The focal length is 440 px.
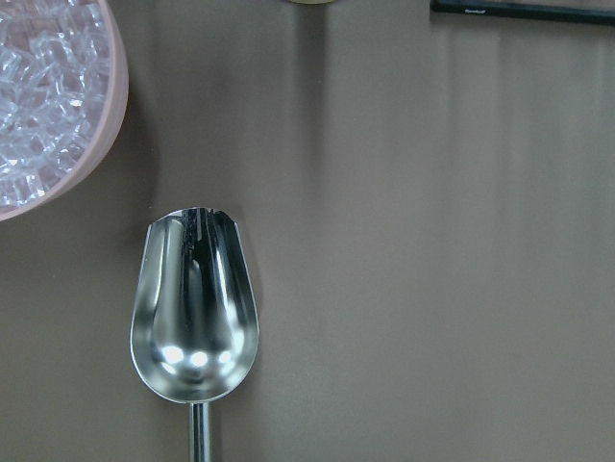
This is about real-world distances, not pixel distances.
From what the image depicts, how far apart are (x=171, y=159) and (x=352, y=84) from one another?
161 millimetres

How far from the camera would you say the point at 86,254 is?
0.370m

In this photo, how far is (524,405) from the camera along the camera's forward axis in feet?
1.276

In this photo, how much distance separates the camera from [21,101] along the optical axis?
12.16 inches

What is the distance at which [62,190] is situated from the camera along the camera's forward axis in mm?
284

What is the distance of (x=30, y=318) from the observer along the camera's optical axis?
1.221ft

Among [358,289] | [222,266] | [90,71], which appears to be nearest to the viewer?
[90,71]

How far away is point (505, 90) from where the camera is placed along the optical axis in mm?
367

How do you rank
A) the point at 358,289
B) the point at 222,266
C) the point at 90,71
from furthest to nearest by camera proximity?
the point at 358,289 → the point at 222,266 → the point at 90,71

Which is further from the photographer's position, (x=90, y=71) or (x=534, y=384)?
(x=534, y=384)

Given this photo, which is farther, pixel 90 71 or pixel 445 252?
pixel 445 252

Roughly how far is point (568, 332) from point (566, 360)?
0.025 metres

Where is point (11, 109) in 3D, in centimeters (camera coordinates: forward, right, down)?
(30.7, -20.7, -8.3)

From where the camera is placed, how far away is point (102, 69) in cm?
30.2

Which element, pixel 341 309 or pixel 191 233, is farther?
pixel 341 309

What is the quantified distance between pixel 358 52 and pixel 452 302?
22.3 cm

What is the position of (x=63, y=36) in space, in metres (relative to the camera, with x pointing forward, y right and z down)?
(0.310, -0.171, -0.135)

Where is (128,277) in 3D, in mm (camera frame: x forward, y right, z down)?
(373, -151, 40)

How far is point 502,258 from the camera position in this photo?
14.88 inches

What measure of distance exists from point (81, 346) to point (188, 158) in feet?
0.604

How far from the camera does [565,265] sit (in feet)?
1.245

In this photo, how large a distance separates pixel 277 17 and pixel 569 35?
24.0 centimetres

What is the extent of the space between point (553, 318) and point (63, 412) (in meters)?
0.430
